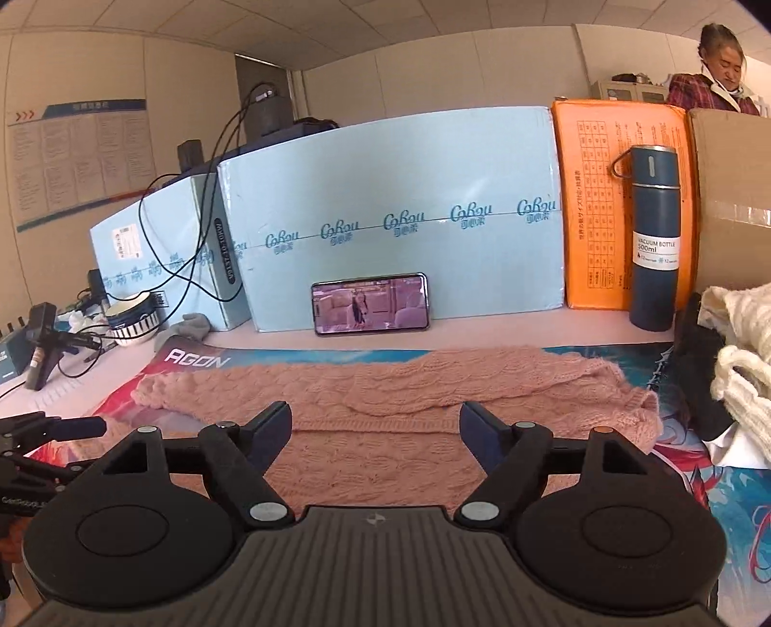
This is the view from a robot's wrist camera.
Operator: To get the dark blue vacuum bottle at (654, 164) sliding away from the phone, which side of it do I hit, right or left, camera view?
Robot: Left.
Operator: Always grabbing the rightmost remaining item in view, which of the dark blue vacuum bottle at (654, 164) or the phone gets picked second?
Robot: The phone.
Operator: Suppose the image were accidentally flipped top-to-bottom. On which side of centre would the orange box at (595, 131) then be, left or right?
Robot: Right.
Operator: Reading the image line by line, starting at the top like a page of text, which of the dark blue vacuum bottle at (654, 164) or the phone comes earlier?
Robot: The dark blue vacuum bottle.
